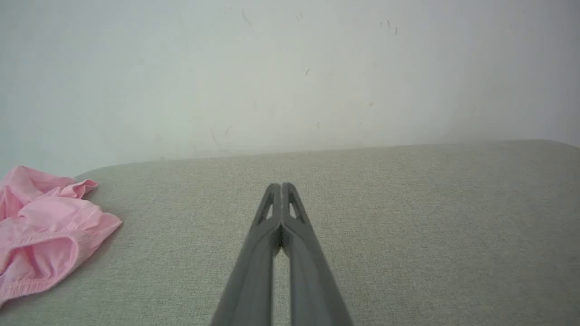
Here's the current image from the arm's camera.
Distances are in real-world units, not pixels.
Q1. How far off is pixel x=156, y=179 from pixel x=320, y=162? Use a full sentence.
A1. Pixel x=320, y=162 and pixel x=156, y=179 sit about 28.7 centimetres from each other.

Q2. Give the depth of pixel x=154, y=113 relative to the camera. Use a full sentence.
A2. Pixel x=154, y=113 sits 53.4 centimetres from the camera.

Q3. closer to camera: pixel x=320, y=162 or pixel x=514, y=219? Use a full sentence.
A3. When pixel x=320, y=162 and pixel x=514, y=219 are compared by distance to the camera, the closer is pixel x=514, y=219.

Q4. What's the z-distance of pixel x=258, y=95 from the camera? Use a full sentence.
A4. Pixel x=258, y=95 is at a depth of 51.9 centimetres.

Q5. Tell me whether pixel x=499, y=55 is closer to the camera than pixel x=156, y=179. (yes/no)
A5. no

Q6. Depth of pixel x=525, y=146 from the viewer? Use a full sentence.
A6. In camera coordinates, pixel x=525, y=146 has a depth of 43.0 centimetres.

